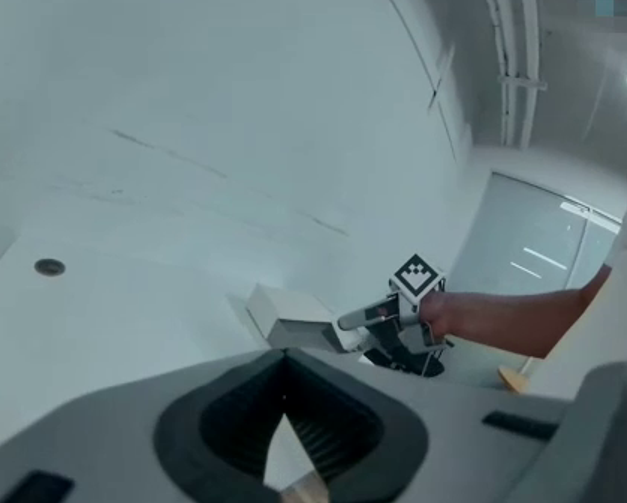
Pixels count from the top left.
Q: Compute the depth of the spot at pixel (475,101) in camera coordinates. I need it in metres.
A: About 1.647 metres.
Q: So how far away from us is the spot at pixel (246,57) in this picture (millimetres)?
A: It's about 463 millimetres away.
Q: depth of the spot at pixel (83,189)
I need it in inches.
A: It's about 13.6 inches away.
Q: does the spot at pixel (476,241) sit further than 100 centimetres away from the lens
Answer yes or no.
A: Yes.
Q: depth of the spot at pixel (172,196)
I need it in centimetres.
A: The camera is 50.7 centimetres from the spot at pixel (172,196).
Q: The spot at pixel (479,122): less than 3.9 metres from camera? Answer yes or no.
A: Yes.
